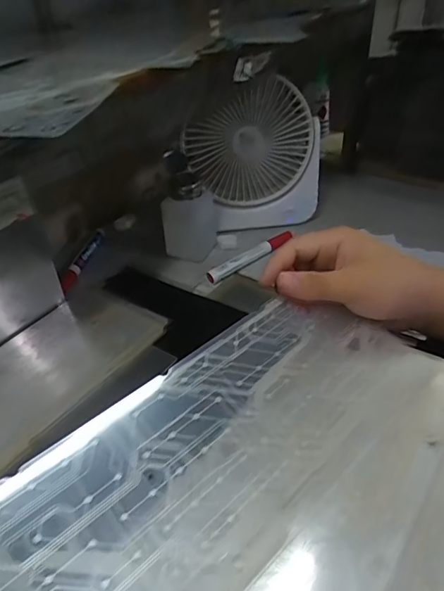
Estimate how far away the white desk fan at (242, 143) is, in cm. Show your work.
Edges: (263, 74), (263, 228)
Actual size across the view ≈ 19.5 cm
Size in pixels = 228 − 74 = 154 px
Focal length ≈ 440 px
Distance = focal length × actual size ÷ size in pixels = 440 × 19.5 ÷ 154 = 55.7 cm
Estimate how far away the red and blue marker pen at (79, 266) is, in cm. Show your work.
Edges: (103, 231), (62, 288)
Actual size across the view ≈ 9.0 cm
Size in pixels = √((103 − 62)² + (288 − 231)²) = 70 px
Distance = focal length × actual size ÷ size in pixels = 440 × 9.0 ÷ 70 = 56.6 cm
